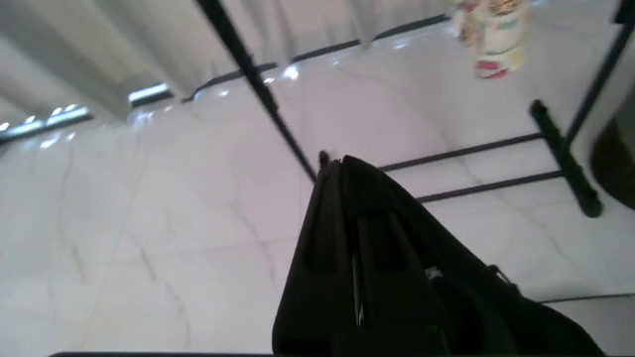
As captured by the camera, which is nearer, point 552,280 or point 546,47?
point 552,280

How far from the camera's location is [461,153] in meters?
1.019

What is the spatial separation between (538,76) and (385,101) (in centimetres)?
51.2

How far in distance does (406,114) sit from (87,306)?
1339 mm

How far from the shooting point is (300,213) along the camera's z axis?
3.547ft

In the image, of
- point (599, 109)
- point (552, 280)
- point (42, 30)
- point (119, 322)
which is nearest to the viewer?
point (552, 280)

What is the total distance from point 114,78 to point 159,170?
1.775 ft

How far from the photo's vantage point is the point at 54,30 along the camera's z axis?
4.221 ft

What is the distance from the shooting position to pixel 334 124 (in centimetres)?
124.1

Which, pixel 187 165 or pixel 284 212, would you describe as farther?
pixel 187 165

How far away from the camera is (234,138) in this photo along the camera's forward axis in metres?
1.361

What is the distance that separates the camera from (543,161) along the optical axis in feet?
3.059

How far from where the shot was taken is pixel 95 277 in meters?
1.194

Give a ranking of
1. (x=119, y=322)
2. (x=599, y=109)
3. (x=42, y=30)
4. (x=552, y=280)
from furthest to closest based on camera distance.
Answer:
(x=42, y=30)
(x=119, y=322)
(x=599, y=109)
(x=552, y=280)

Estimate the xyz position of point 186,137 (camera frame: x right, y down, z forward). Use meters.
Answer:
(-0.592, -0.195, 1.453)

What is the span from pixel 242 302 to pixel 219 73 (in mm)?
1080

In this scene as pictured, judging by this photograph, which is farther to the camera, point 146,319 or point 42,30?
point 42,30

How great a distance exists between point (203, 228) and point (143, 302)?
312 millimetres

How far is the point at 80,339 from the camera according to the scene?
1.075m

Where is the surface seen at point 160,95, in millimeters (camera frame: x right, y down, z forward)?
(-793, -430, 1620)

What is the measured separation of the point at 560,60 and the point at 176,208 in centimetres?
148.2

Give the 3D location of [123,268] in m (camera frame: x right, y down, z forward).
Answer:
(-0.715, 0.327, 1.179)

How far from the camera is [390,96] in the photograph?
1233 mm
